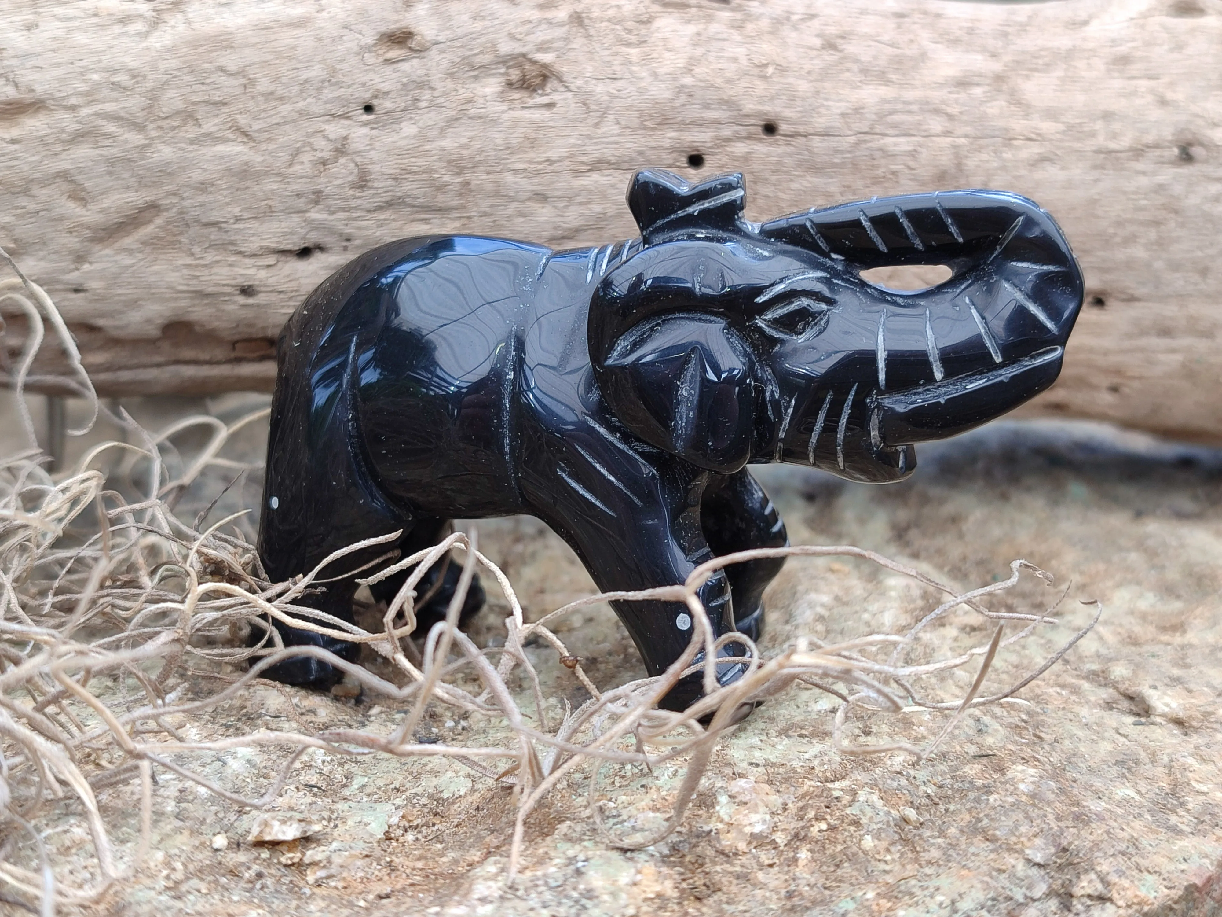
1. checking depth order, pixel (70, 267) or the polished black stone figurine nearer the camera? Tell me briefly.
The polished black stone figurine is the nearer one.
2. From this vantage point, how far off is pixel (1156, 651)? Tell me briefly.
Close to 8.8 inches.
3. Say the depth of pixel (11, 73). Tell me briefly.
About 8.9 inches.
4. Please tell me the depth of pixel (67, 98) as seen from the camera. Tell me briefly.
That's 8.9 inches.
